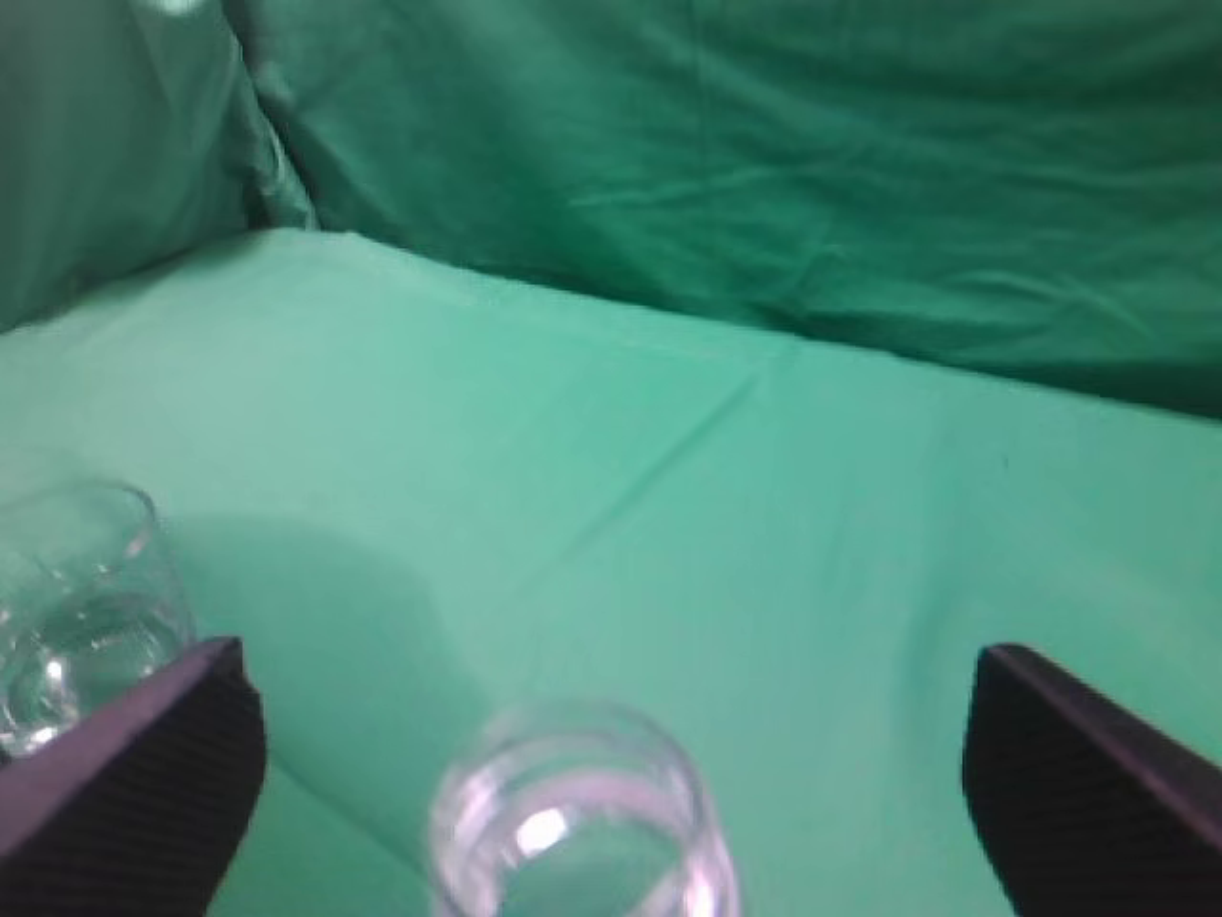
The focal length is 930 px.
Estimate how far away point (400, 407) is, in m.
0.552
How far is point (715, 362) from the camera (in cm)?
53.9
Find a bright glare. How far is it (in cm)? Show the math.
Location: (545, 826)
Edge pixels: (517, 843), (563, 820)
Apparent size = √((563 - 517)² + (843 - 820)²) = 51 px
Actual size ≈ 1.6 cm
Depth = focal length × actual size / apparent size = 930 × 1.6 / 51 = 29.2 cm
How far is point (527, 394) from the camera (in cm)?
54.3
